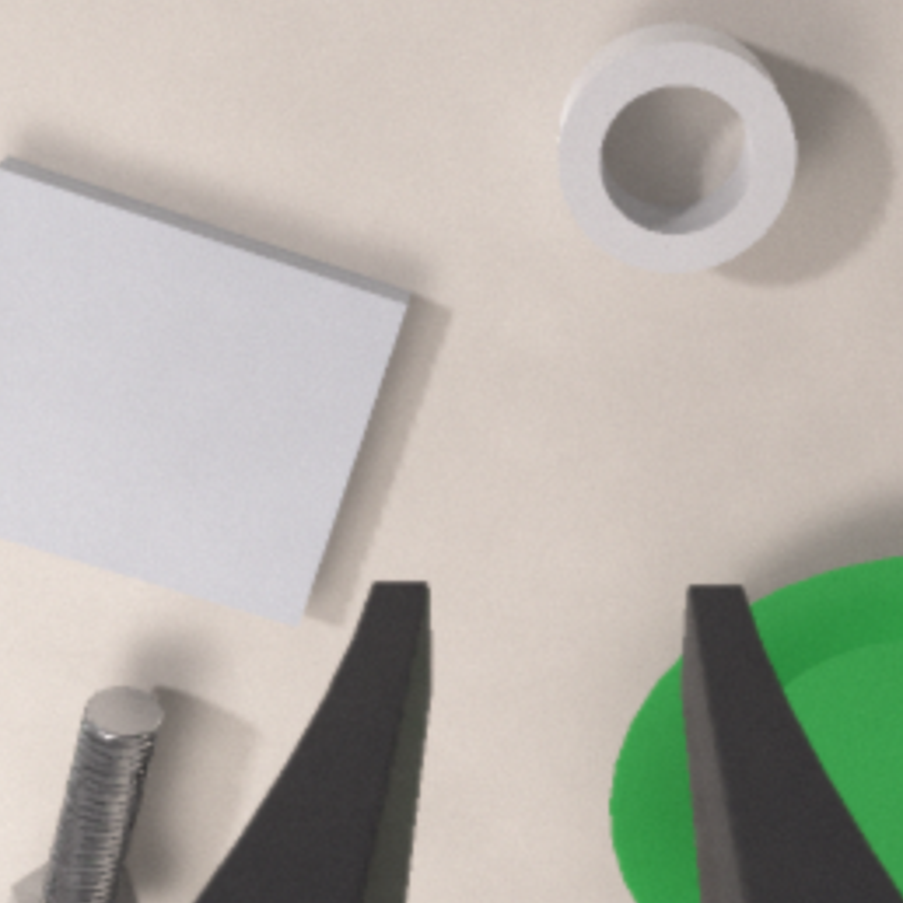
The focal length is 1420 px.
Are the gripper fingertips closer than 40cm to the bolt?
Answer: yes
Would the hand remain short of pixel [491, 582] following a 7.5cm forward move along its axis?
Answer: yes
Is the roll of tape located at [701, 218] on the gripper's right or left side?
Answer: right
